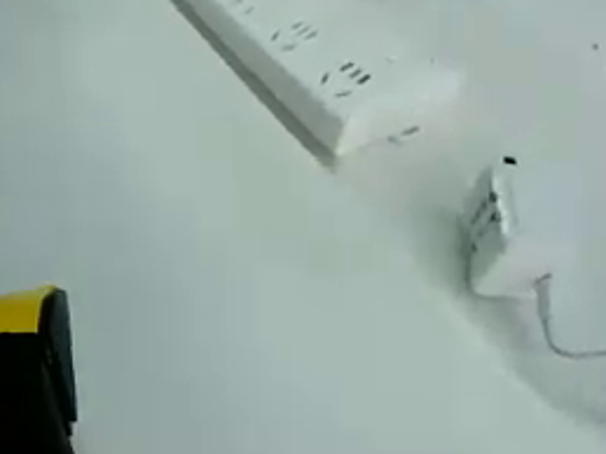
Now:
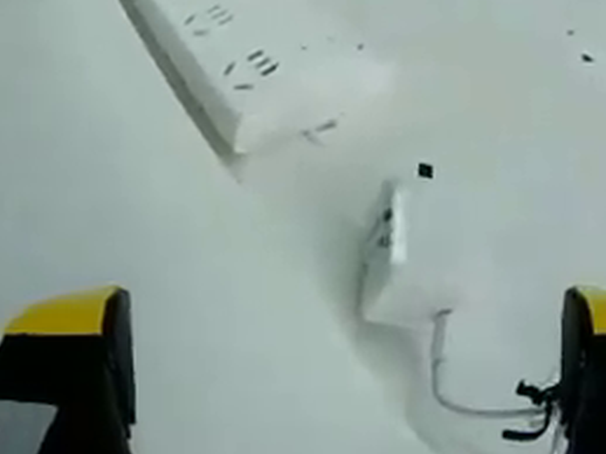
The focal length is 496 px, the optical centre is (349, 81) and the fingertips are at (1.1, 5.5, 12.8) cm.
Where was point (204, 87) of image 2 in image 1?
[299, 97]
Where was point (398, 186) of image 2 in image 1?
[495, 173]
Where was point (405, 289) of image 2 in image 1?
[515, 259]
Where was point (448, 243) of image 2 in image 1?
[553, 215]
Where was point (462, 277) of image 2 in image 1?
[564, 244]
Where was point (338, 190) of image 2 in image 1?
[432, 183]
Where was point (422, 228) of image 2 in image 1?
[526, 205]
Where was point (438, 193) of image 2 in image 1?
[532, 177]
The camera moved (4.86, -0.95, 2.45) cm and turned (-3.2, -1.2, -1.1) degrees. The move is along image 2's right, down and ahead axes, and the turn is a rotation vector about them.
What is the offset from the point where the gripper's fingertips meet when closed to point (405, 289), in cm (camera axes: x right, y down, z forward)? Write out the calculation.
Match in image 1: (515, 259)
Lens distortion: too large to triangulate
Depth by eye ≈ 15.0 cm
Right of the camera ≈ 1.8 cm
Down from the camera ≈ 6.7 cm
Offset = (right, down, depth) − fingertips = (1.8, 6.7, 15.0) − (1.1, 5.5, 12.8) = (0.7, 1.2, 2.2) cm
Is that point where the fingertips would close? no
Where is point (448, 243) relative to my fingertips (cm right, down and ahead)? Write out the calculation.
Match in image 1: (553, 215)
Lens distortion: too large to triangulate
Depth by eye ≈ 16.0 cm
Right of the camera ≈ 3.4 cm
Down from the camera ≈ 5.5 cm
Offset = (right, down, depth) − fingertips = (3.4, 5.5, 16.0) − (1.1, 5.5, 12.8) = (2.3, 0.0, 3.2) cm
Is that point where the fingertips would close? no
